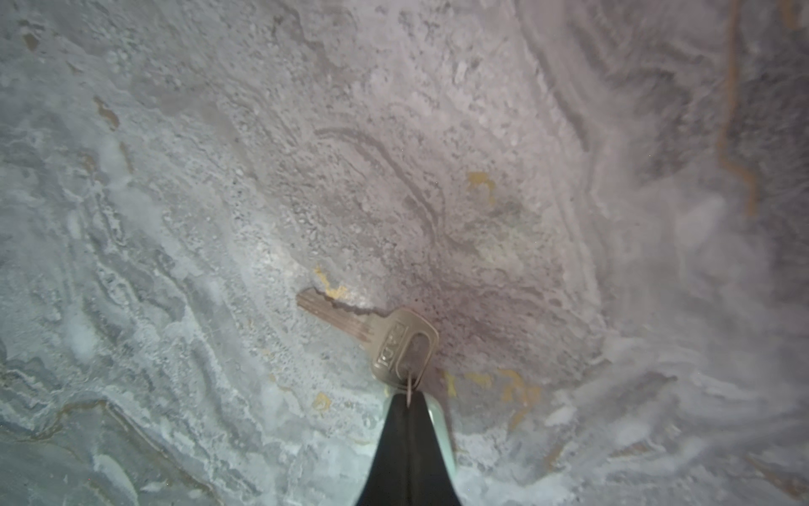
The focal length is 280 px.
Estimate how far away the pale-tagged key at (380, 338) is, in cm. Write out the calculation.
Actual size ≈ 5.5 cm
Opposite edges: (296, 296), (428, 362)
Size in pixels = √((428 − 296)² + (362 − 296)²) = 148 px
Depth = focal length × actual size ÷ size in pixels = 280 × 5.5 ÷ 148 = 10.4 cm
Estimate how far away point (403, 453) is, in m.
0.07
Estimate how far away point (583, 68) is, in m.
0.08
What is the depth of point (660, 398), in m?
0.10
